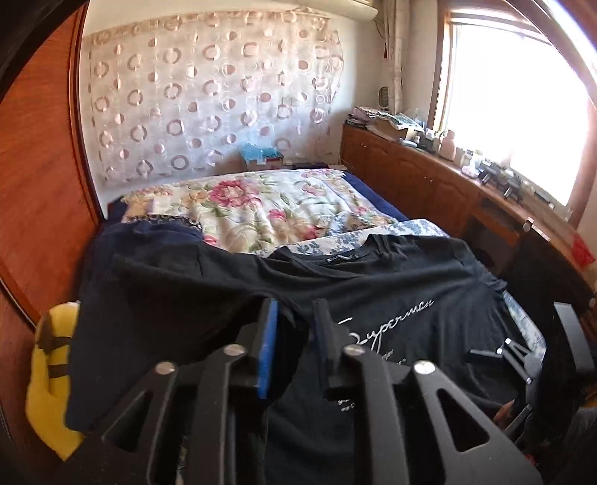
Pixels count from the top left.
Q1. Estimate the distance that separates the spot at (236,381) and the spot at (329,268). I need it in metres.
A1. 0.310 m

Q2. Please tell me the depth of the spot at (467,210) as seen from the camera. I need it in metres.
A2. 1.121 m

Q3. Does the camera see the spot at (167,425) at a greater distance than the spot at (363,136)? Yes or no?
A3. no

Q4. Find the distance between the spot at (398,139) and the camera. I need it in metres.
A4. 1.531 m

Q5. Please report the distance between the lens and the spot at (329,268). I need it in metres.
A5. 0.364 m

